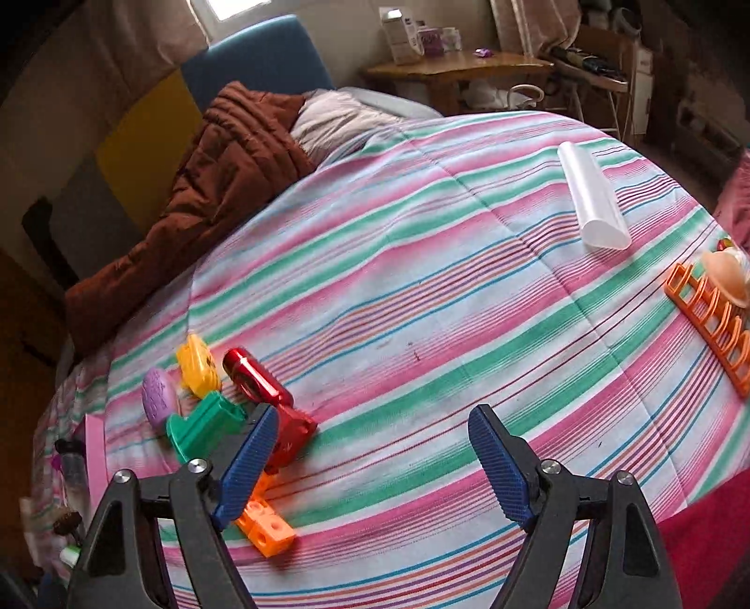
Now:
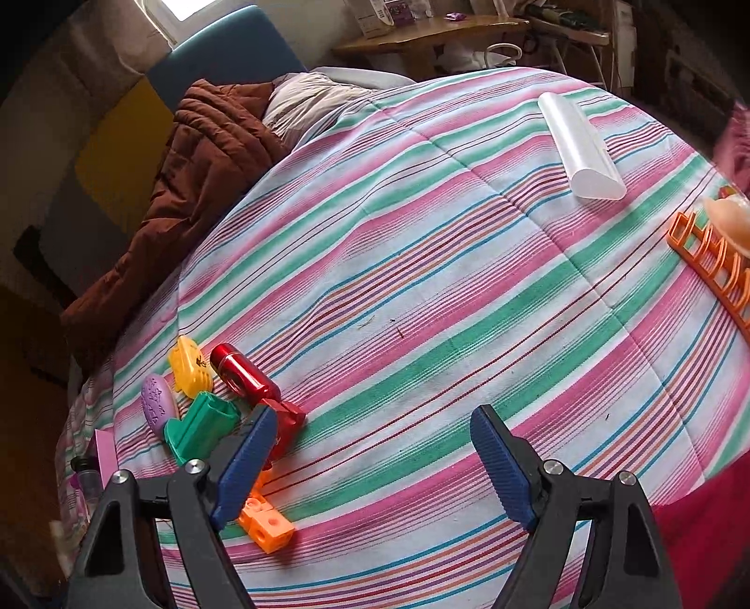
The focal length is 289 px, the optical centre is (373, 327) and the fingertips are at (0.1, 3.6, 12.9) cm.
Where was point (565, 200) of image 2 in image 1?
[575, 247]
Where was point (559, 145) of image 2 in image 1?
[574, 194]
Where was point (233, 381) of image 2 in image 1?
[247, 384]
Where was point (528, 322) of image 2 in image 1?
[534, 355]
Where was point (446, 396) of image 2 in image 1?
[456, 417]
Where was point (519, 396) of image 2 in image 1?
[522, 421]
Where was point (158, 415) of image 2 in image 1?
[159, 409]
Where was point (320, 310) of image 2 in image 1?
[340, 326]
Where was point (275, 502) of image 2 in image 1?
[279, 507]
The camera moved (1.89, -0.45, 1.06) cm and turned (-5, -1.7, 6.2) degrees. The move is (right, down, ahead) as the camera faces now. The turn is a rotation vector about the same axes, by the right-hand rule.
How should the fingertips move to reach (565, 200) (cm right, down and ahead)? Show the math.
Match in image 1: (575, 247)
Lens distortion: large, but it has little effect on this depth
Without the rotation = (575, 247) rotated by (5, 1.7, -6.2) degrees = (583, 194)
Shift in x = 583 − 565 = 18 px
Pixels from centre = 583 − 373 = 210 px
Depth = (focal length × move right − pixels from centre × move ahead) / shift = (289 × 1.89 − 210 × 1.06) / 18 = (546.21 − 222.6) / 18 = 323.61 / 18 = 18.0 cm
Right of the camera ≈ 15.7 cm
Down from the camera ≈ -10.4 cm
From the fingertips = (right, down, depth) − fingertips = (15.7, -10.4, 18.0) − (0.1, 3.6, 12.9) = (15.6, -14.0, 5.1) cm
Between the fingers? no
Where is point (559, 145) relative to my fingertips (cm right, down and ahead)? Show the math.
Match in image 1: (574, 194)
Lens distortion: large, but it has little effect on this depth
Without the rotation = (574, 194) rotated by (5, 1.7, -6.2) degrees = (579, 135)
Shift in x = 579 − 559 = 20 px
Pixels from centre = 579 − 373 = 206 px
Depth = (focal length × move right − pixels from centre × move ahead) / shift = (289 × 1.89 − 206 × 1.06) / 20 = (546.21 − 218.36) / 20 = 327.85 / 20 = 16.4 cm
Right of the camera ≈ 15.3 cm
Down from the camera ≈ -14.9 cm
From the fingertips = (right, down, depth) − fingertips = (15.3, -14.9, 16.4) − (0.1, 3.6, 12.9) = (15.2, -18.5, 3.5) cm
Between the fingers? no
